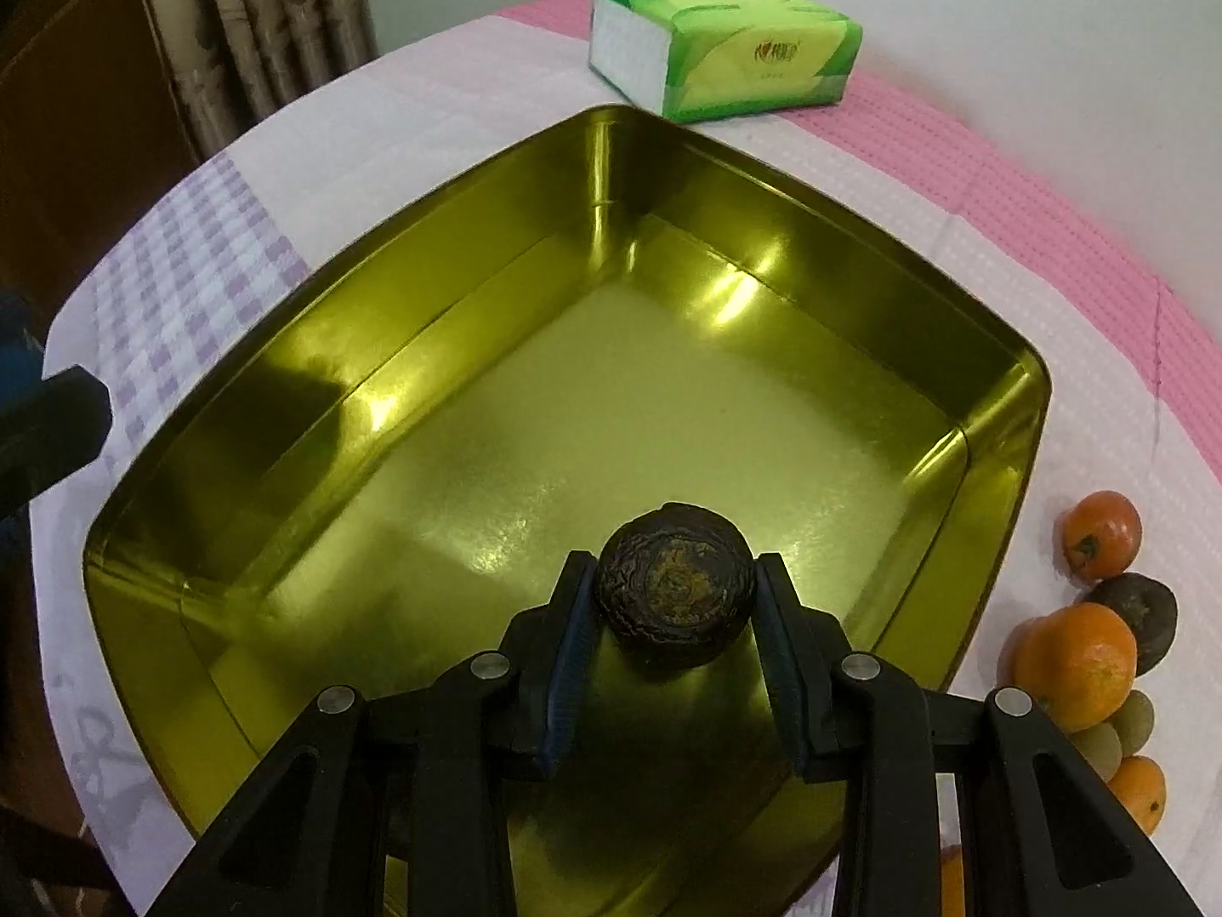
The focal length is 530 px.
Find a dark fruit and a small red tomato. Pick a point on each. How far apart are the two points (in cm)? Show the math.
Dark fruit: pixel (677, 570), depth ≈ 11.1 cm
Small red tomato: pixel (1102, 532), depth ≈ 13.1 cm
Difference in the image plane ≈ 14.5 cm
Depth difference = 13.1 - 11.1 = 2.0 cm
Distance = sqrt(difference in the image plane^2 + depth difference^2) = sqrt(14.5^2 + 2.0^2) = 14.6 cm
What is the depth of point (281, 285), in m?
0.174
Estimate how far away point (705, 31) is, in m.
0.197
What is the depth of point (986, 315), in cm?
13.1
